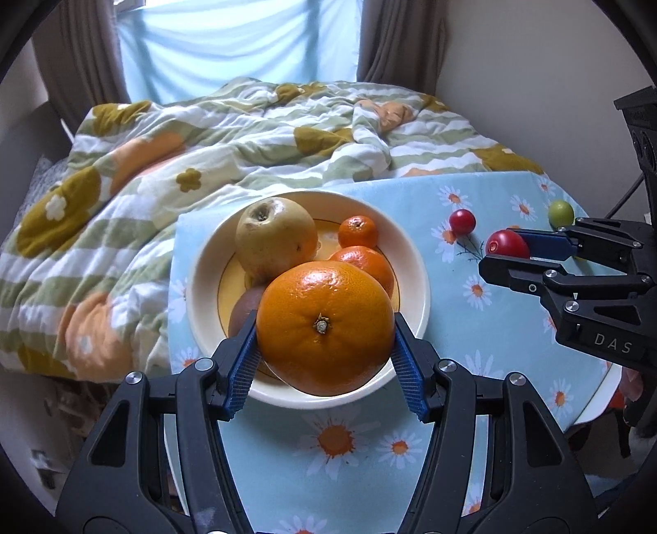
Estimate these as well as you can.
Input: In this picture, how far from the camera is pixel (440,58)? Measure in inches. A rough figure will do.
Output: 39
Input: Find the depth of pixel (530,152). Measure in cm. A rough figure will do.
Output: 72
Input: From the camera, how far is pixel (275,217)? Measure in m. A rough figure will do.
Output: 0.19
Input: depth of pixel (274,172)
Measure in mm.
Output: 606
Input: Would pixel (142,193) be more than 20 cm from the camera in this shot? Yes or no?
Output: yes
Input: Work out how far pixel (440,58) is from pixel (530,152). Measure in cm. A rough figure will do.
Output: 73
